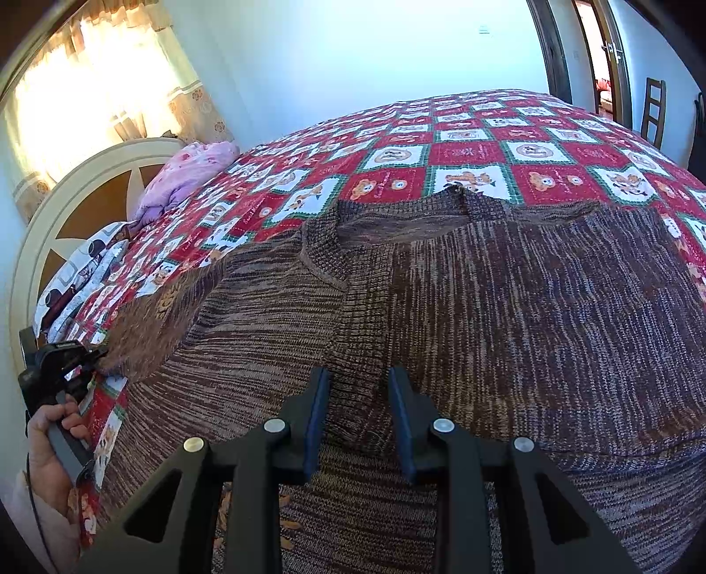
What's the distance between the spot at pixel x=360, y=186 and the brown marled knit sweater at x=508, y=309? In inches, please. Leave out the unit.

9.1

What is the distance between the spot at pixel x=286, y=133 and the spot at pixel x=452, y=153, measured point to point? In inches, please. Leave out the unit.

85.6

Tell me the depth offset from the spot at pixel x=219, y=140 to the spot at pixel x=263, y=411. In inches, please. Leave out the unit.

-53.6

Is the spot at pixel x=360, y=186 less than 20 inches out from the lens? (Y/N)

Y.

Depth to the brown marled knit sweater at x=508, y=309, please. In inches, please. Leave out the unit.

4.6

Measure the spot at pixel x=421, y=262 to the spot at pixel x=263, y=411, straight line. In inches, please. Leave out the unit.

4.8

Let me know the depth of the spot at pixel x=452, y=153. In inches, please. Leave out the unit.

11.4

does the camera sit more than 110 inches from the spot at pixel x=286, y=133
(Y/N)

N.

